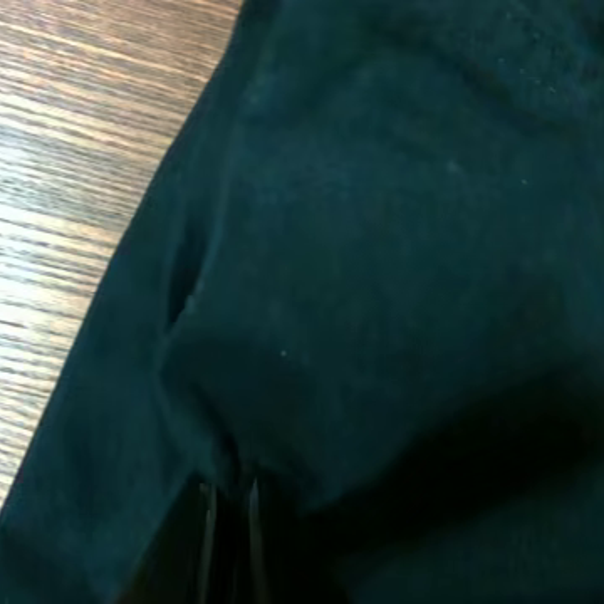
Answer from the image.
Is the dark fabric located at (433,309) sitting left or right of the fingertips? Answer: right
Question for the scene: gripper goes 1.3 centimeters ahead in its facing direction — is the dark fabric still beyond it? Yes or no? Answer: yes
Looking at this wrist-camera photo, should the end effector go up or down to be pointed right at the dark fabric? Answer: up
